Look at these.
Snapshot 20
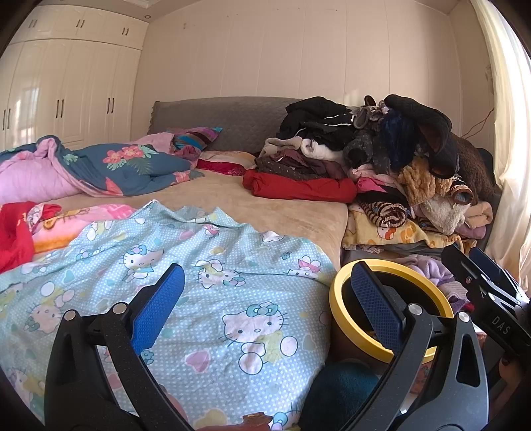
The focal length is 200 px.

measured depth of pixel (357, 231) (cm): 87.1
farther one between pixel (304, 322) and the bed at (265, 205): bed at (265, 205)
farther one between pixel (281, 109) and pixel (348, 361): pixel (281, 109)
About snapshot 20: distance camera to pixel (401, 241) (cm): 79.6
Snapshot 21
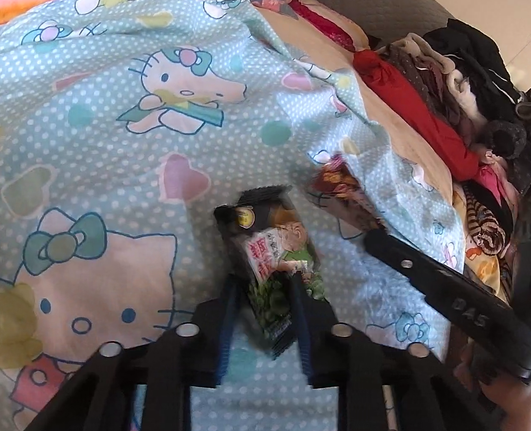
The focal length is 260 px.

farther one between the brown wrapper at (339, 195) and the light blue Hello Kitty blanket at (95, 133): brown wrapper
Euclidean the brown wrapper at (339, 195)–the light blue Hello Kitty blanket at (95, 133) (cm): 16.3
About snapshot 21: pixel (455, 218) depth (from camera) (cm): 28.5
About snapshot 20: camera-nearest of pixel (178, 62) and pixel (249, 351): pixel (249, 351)
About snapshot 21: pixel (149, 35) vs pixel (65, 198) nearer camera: pixel (65, 198)
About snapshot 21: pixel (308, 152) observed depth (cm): 20.8
